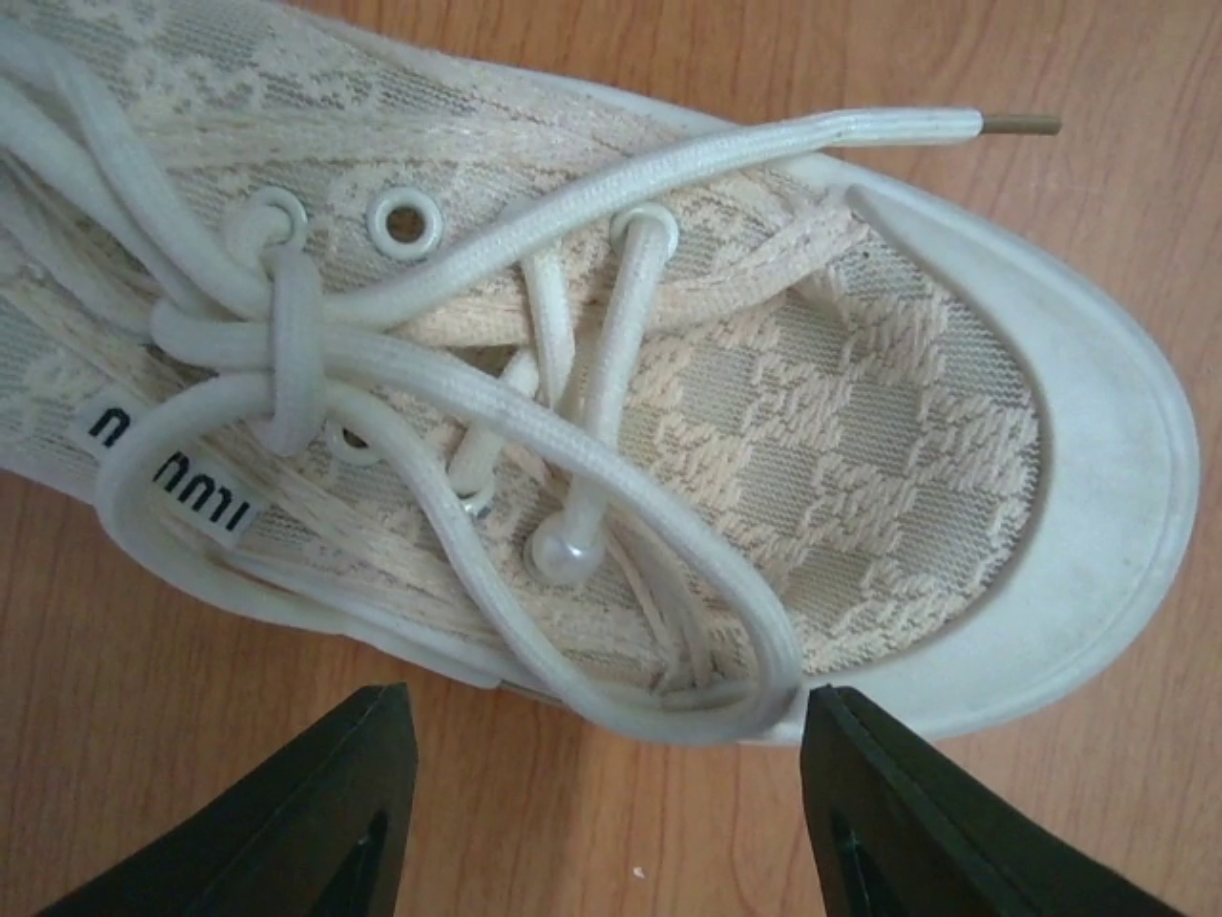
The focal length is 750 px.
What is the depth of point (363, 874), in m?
0.08
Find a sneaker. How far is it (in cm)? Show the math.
Location: (617, 405)
Edge pixels: (534, 693), (624, 94)
Apparent span = √((624 - 534)² + (693 - 94)²) = 606 px
Physical span ≈ 8.5 cm
Distance = focal length × physical span / apparent span = 750 × 8.5 / 606 = 10.5 cm
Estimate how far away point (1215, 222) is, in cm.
14.8
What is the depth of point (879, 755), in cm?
7.0
